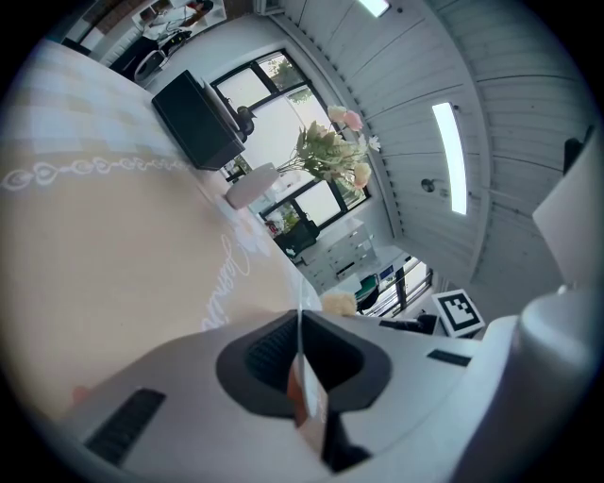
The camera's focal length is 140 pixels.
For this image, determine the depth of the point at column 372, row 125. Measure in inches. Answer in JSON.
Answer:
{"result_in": 74.2}
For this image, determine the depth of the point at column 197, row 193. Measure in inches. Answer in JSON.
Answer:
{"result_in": 7.1}
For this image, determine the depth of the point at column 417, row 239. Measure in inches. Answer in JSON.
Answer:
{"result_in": 95.4}
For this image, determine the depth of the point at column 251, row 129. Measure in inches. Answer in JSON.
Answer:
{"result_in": 53.5}
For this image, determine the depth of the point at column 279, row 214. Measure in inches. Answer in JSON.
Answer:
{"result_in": 99.8}
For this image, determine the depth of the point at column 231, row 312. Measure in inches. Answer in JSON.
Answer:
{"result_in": 4.6}
